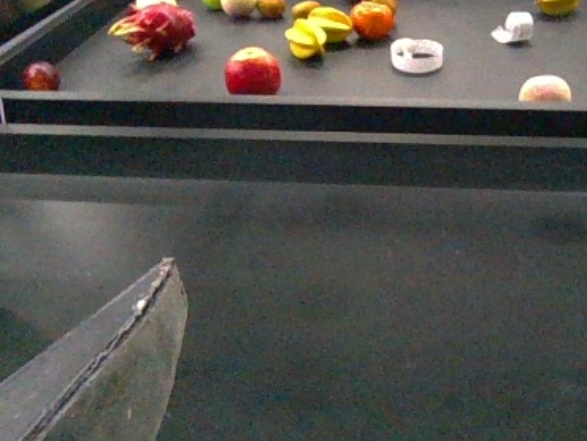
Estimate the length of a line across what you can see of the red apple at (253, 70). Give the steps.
True size ≈ 9.0 cm
Opposite edges: (226, 70), (280, 70)
Size in the image = 280 - 226 = 54 px
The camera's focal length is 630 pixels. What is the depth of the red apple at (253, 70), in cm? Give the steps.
Depth = focal length · true size / size in the image = 630 · 9.0 / 54 = 105.0 cm
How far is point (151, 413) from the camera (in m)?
0.086
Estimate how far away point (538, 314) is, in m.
0.666
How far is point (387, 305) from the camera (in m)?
0.681
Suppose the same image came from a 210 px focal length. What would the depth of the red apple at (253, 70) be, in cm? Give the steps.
Depth = focal length · true size / size in the image = 210 · 9.0 / 54 = 35.0 cm
